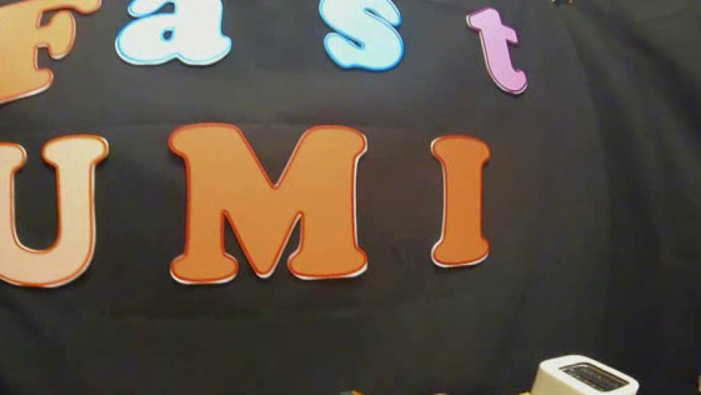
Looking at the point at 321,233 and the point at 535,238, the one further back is the point at 535,238.
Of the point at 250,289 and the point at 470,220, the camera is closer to the point at 250,289.
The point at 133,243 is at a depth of 573 mm.
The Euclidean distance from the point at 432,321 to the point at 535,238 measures 324 mm.
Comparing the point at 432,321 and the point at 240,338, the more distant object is the point at 432,321.
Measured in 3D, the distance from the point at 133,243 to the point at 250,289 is 216 mm.
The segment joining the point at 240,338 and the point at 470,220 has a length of 497 mm.
